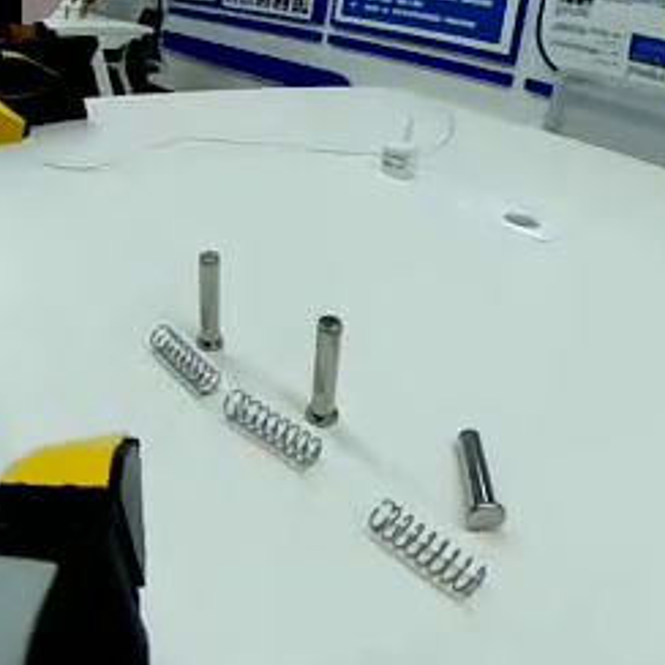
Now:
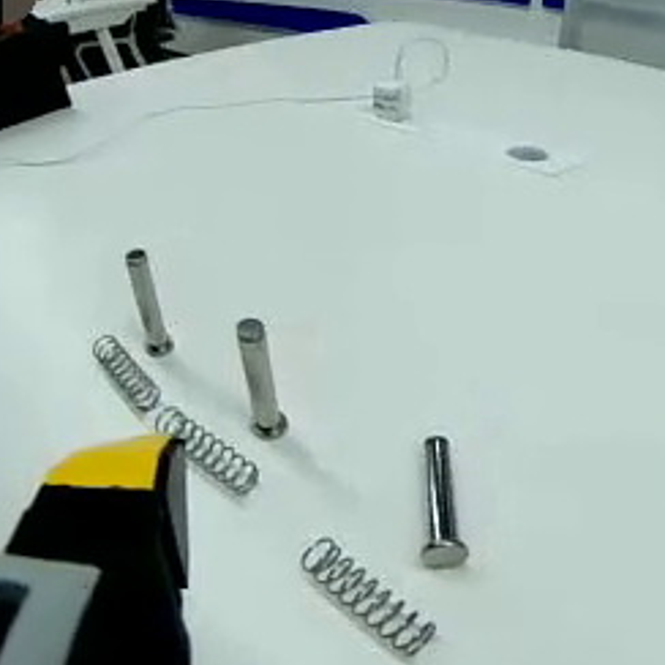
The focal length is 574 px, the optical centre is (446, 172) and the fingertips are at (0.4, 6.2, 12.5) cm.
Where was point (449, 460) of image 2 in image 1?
[482, 449]
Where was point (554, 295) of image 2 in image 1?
[553, 335]
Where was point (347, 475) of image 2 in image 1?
[393, 457]
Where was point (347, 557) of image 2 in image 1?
[409, 515]
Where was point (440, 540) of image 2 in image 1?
[482, 505]
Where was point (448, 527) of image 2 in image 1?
[490, 495]
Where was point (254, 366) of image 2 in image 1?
[322, 358]
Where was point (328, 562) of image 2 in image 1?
[392, 520]
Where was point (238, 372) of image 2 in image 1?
[306, 362]
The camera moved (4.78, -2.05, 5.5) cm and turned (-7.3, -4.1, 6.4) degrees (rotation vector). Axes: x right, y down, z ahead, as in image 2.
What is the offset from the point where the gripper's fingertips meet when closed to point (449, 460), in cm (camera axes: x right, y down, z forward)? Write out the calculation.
In image 1: (482, 449)
Lens distortion: noticeable, but triangulation still works here
Corrected for the turn = (482, 449) rotated by (7.3, 4.1, -6.4) degrees = (546, 358)
Shift in y = 358 - 460 = -102 px
Pixels from centre = 358 - 172 = 186 px
Depth = (focal length * move down - pixels from centre * move ahead) / shift = (574 * (-2.05) - 186 * 5.5) / (-102) = (-1176.7 - 1023) / (-102) = -2199.7 / (-102) = 21.6 cm
Right of the camera ~ 0.1 cm
Down from the camera ~ 11.9 cm
Offset = (right, down, depth) - fingertips = (0.1, 11.9, 21.6) - (0.4, 6.2, 12.5) = (-0.3, 5.7, 9.1) cm
Would closing now pinch that exact spot? no
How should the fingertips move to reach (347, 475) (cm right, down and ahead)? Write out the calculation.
In image 1: (393, 457)
Lens distortion: too large to triangulate
Estimated depth ~ 20.8 cm
Right of the camera ~ -4.0 cm
Down from the camera ~ 12.3 cm
Offset = (right, down, depth) - fingertips = (-4.0, 12.3, 20.8) - (0.4, 6.2, 12.5) = (-4.4, 6.1, 8.3) cm
Would closing now pinch that exact spot? no
